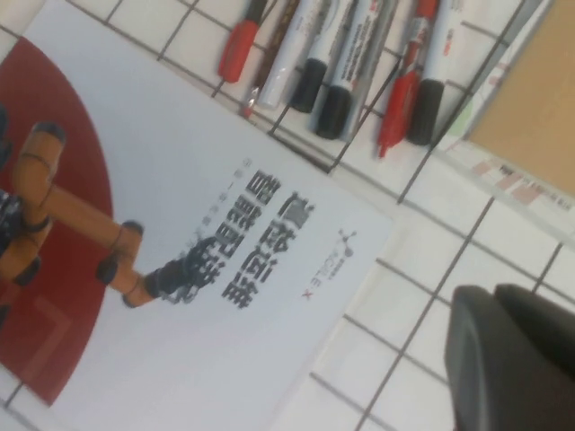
Give the 3D distance separating the surface at (490, 271) and the surface at (339, 277). In mm, please. No need to be exact.
Answer:
92mm or so.
What's the 3D distance the surface at (384, 376) to the surface at (196, 148), in mm? No need to be exact.
Answer:
I'd say 188mm.
What's the distance between the surface at (244, 215) and the surface at (214, 165), in mm? No need to be exact.
Answer:
It's about 39mm.
Where along the depth axis is the surface at (384, 376), counting from the camera, in mm? No need to be exact.
Answer:
Maybe 328mm.
